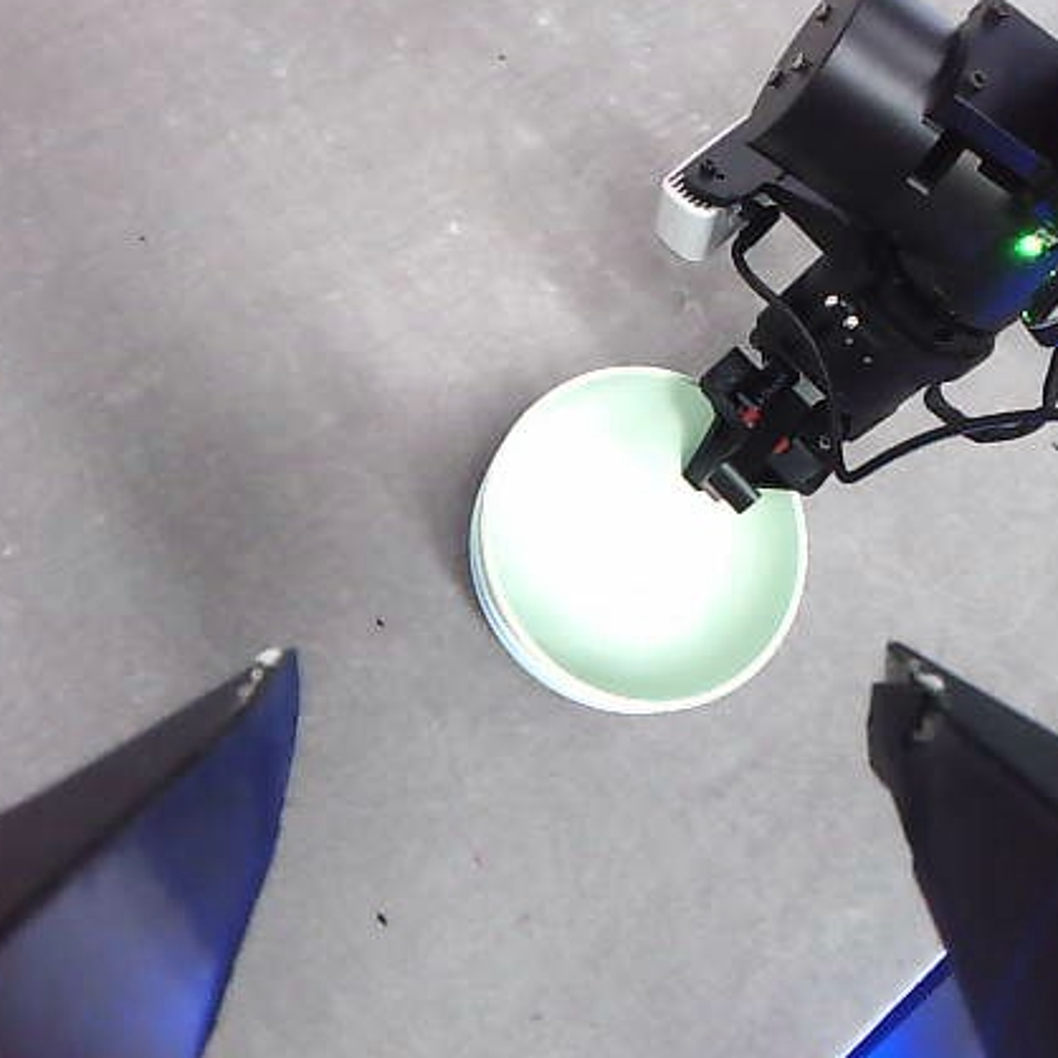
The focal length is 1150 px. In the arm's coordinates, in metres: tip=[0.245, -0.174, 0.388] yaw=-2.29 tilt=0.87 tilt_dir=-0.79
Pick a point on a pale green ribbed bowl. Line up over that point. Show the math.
Pale green ribbed bowl: at (634, 593)
Spot straight below the gripper: (526, 995)
Error right in the picture ≈ 0.042 m
Error up in the picture ≈ 0.151 m
Picture right, in the arm's axes = (cos(yaw), sin(yaw)) = (cos(-2.29), sin(-2.29)) = (-0.659, -0.752)
Picture up, in the arm's axes = (-sin(yaw), cos(yaw)) = (0.752, -0.659)
Move = error right * picture right + error up * picture up = 0.042 * (-0.659, -0.752) + 0.151 * (0.752, -0.659) = (0.086, -0.131) m
New position = tip + move = (0.245, -0.174) + (0.086, -0.131) = (0.331, -0.305) m
Distance to move = sqrt(0.086^2 + (-0.131)^2) = 0.157 m
Lined up before the move (within 0.02 m)? 0.157 >= 0.02, so no
